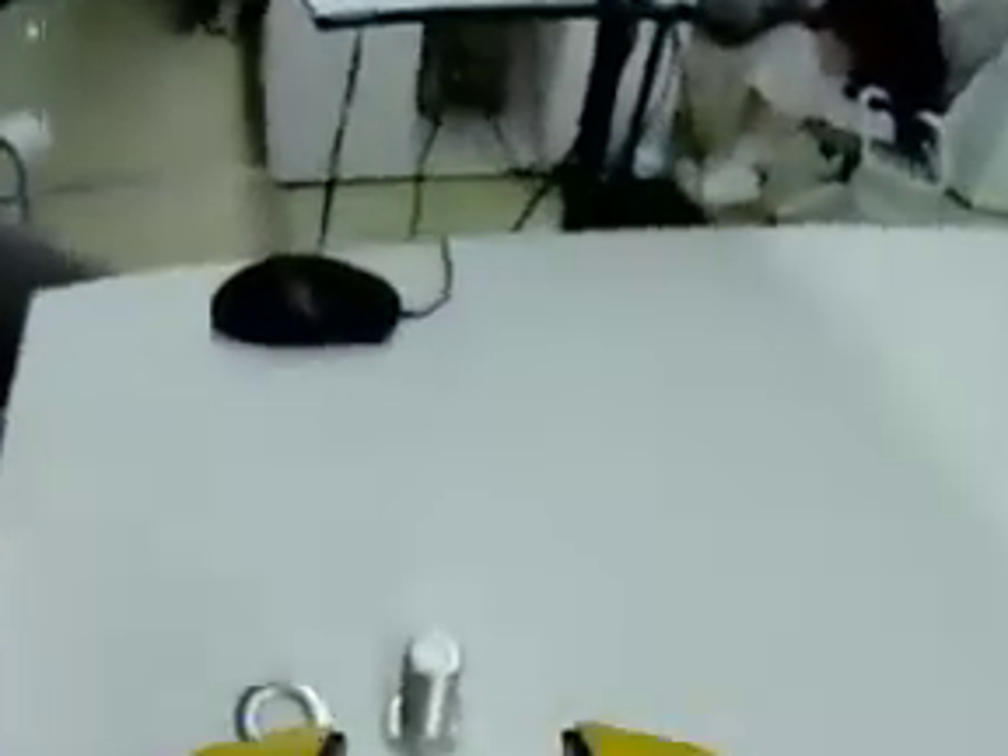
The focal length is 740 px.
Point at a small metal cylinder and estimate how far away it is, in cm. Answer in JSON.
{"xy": [428, 701], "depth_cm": 24.4}
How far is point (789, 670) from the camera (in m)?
0.300
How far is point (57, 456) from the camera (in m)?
0.363
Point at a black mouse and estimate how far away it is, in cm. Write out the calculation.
Location: (288, 299)
Opposite edges: (211, 301), (400, 301)
Size in the image = 400 − 211 = 189 px
True size ≈ 11.5 cm
Depth = focal length × true size ÷ size in the image = 740 × 11.5 ÷ 189 = 45.0 cm
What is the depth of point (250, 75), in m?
2.930
